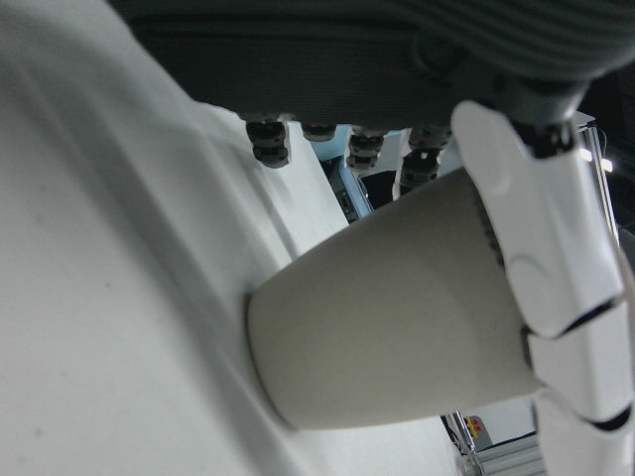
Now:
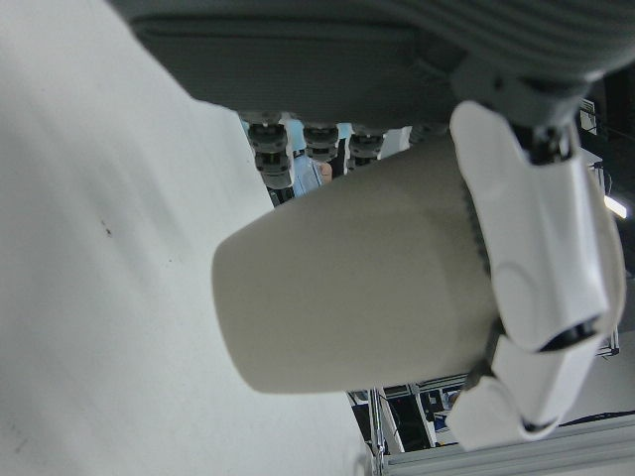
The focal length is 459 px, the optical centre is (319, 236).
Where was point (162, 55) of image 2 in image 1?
on the gripper
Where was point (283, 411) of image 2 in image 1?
[419, 438]
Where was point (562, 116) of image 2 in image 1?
on the gripper
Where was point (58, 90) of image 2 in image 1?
[227, 144]
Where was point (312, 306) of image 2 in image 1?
out of view
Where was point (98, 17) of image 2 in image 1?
hidden
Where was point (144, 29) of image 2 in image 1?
on the gripper
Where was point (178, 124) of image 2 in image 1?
hidden
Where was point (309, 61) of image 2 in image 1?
on the gripper
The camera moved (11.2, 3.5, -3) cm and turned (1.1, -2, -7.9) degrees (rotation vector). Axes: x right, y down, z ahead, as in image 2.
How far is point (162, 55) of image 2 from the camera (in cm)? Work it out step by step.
In image 1: it moves with the camera, so can't triangulate
Depth ~ 8.0 cm
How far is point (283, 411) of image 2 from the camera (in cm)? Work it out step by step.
In image 1: (419, 438)
Lens distortion: small
Without the rotation = (419, 438) rotated by (-1.1, 2, 7.9) degrees = (407, 463)
Parallax in x = 407 - 283 = 124 px
Pixels from centre = 407 - 319 = 88 px
Depth = (focal length * move right - pixels from centre * move ahead) / parallax = (459 * 11.2 - 88 * (-3)) / 124 = (5140.8 - (-264)) / 124 = 5404.8 / 124 = 43.6 cm
